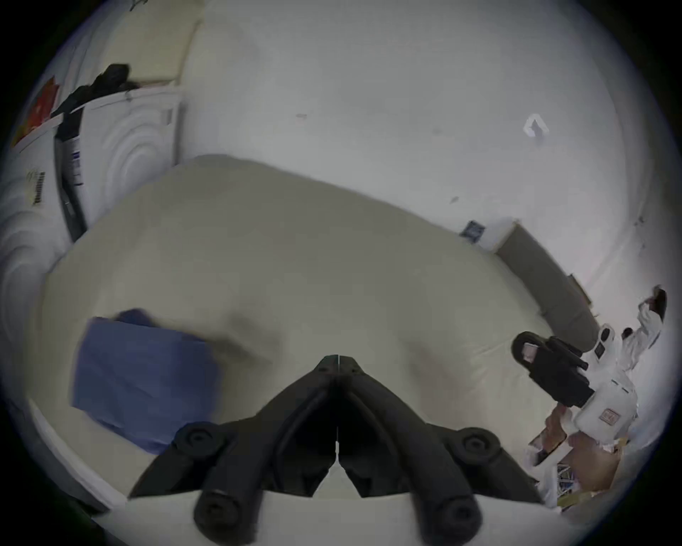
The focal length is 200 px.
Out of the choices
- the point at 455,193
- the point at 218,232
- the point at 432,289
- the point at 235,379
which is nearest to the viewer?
the point at 235,379

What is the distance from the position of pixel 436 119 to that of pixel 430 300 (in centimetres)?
90.6

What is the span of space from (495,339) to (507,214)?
116.9 cm

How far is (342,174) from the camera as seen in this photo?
0.938m

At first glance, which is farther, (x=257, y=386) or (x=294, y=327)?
(x=294, y=327)

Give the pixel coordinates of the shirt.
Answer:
[144, 376]

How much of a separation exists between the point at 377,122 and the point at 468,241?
0.913 m

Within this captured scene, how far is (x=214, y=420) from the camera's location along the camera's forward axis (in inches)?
6.46

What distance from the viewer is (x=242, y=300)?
12.04 inches

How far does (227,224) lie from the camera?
0.427 metres

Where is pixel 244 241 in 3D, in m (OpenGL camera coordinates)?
(-0.213, 0.071, -0.407)

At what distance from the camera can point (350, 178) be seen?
0.955m

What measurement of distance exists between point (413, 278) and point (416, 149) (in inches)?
29.01

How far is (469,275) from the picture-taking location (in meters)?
0.722

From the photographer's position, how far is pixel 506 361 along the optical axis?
421mm

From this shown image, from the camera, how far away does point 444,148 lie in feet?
2.748

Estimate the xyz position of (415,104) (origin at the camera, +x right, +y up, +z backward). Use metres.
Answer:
(0.351, 0.805, -0.690)

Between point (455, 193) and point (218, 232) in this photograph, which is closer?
point (218, 232)
